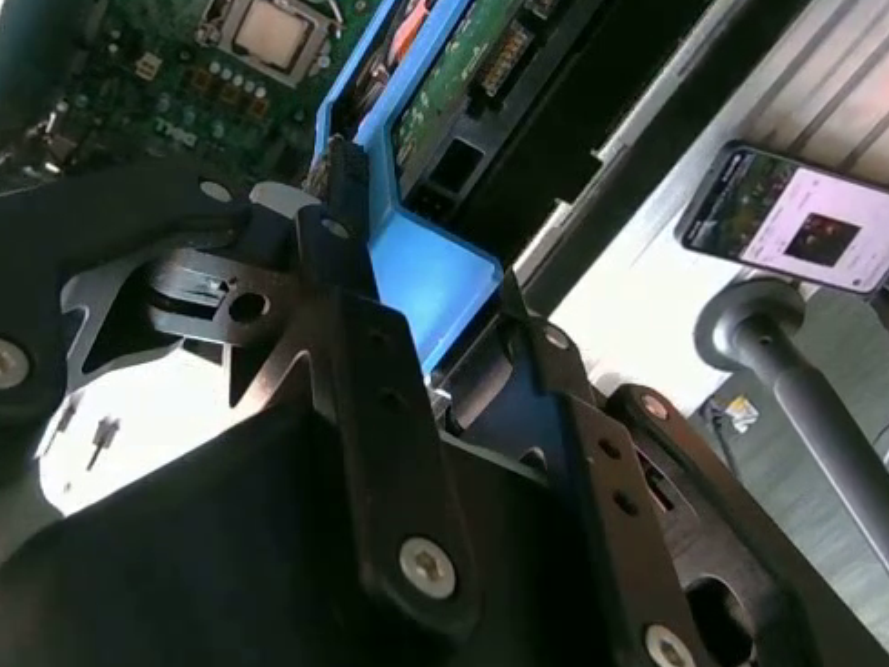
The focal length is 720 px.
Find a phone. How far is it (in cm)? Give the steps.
Position in the image: (780, 215)
Edge pixels: (788, 274), (821, 170)
Apparent span = √((821 - 788)² + (274 - 170)²) = 109 px
Actual span ≈ 7.7 cm
Distance = focal length · actual span / apparent span = 720 · 7.7 / 109 = 50.9 cm
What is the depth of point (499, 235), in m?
0.131
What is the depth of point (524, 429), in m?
0.107
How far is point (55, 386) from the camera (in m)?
0.069
